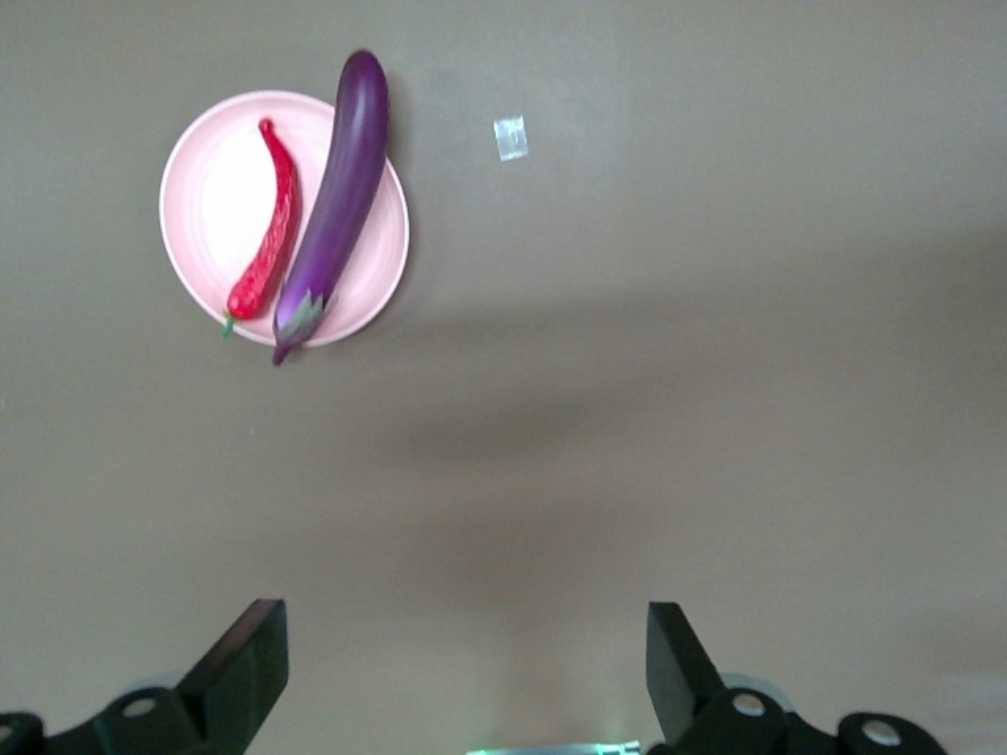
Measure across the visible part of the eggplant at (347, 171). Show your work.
Real size ≈ 22.2 cm
Edges: (299, 345), (378, 63)
Size in the image = √((378 − 299)² + (345 − 63)²) = 293 px
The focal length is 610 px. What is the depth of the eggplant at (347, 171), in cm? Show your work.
Depth = focal length × real size ÷ size in the image = 610 × 22.2 ÷ 293 = 46.2 cm
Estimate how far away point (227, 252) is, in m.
0.51
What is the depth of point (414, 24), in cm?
47.3
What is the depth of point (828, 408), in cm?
57.0
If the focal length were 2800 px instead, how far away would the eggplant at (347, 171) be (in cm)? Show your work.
Depth = focal length × real size ÷ size in the image = 2800 × 22.2 ÷ 293 = 212.2 cm
